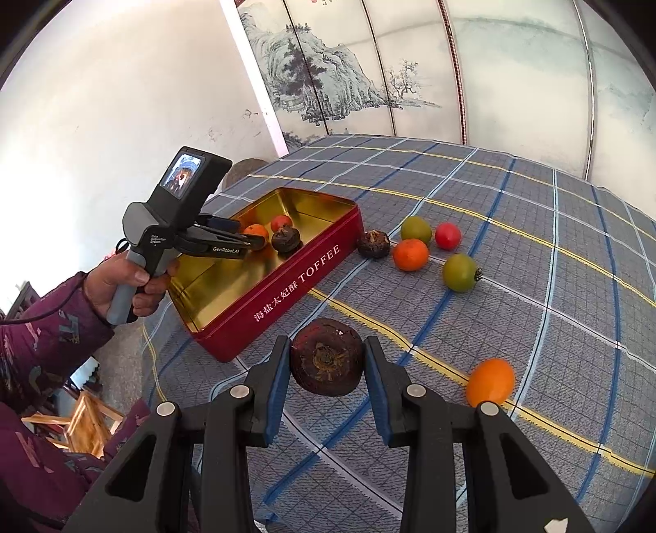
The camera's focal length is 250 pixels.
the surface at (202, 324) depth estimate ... 11.0 inches
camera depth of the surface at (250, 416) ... 2.7 inches
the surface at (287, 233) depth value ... 12.9 inches
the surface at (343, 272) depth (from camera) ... 11.2 inches
